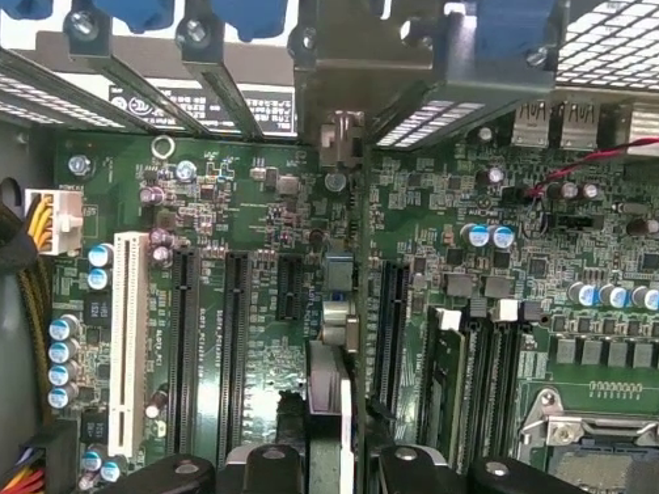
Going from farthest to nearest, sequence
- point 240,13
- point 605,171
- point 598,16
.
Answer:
1. point 605,171
2. point 598,16
3. point 240,13

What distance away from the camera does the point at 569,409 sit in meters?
0.215

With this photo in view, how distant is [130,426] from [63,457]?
1.12 inches

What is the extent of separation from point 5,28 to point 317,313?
14.4cm

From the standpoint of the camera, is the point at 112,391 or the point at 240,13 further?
the point at 112,391

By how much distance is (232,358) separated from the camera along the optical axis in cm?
20.5

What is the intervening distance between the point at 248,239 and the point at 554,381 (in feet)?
0.451

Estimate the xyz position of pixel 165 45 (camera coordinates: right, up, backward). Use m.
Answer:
(-0.031, 0.038, -0.095)

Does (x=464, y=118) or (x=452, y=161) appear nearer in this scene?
(x=464, y=118)

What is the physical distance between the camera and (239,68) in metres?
0.101

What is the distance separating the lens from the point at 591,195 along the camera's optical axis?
0.196 m

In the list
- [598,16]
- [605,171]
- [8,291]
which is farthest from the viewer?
[605,171]

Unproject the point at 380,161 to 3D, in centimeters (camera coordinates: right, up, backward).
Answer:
(2.0, 3.3, -20.3)

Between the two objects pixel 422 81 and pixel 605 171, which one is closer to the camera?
pixel 422 81

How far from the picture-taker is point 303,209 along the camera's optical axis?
203mm

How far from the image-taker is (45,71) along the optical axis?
0.109m

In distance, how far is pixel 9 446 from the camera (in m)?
0.187

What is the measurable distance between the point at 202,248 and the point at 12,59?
111 mm

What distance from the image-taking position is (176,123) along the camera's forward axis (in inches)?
7.04

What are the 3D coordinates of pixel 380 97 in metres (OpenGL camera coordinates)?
(0.012, 0.034, -0.119)

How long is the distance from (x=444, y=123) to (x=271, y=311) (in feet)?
0.340

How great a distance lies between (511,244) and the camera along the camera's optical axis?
208mm

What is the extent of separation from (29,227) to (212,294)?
7.0cm
